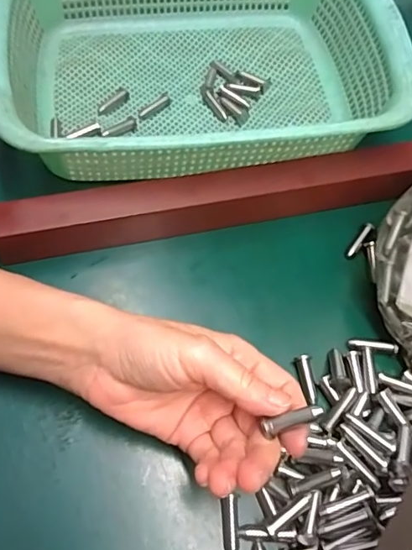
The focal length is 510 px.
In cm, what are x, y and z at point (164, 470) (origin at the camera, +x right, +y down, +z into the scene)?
(-2.5, 11.1, 29.9)

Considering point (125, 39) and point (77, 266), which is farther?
point (125, 39)

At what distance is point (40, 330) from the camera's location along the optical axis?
0.273m

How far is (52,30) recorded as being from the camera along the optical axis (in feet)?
1.373

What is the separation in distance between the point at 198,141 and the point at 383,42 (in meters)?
0.175

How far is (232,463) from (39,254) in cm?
19.0

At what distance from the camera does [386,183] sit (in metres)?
0.377

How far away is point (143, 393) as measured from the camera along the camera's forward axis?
10.67 inches

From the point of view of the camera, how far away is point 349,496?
0.284 metres

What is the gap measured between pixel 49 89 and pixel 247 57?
0.179 m

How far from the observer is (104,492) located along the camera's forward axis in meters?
0.289

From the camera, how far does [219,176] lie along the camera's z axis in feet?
1.154

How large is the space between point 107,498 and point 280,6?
42.9cm

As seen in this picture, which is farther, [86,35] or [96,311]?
[86,35]

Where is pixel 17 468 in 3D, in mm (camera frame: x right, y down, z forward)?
(-107, 107, 289)

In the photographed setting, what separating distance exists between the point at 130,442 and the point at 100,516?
41mm

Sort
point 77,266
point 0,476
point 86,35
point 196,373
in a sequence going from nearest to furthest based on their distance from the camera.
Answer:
point 196,373, point 0,476, point 77,266, point 86,35

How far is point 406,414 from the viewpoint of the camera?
12.62 inches

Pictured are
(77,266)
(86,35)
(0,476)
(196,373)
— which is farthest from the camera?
(86,35)

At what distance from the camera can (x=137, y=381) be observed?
26.0 centimetres

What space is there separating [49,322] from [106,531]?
0.116 meters

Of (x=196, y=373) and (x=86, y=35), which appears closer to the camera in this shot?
(x=196, y=373)

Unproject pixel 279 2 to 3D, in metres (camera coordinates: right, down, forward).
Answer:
(0.066, -0.254, 0.455)
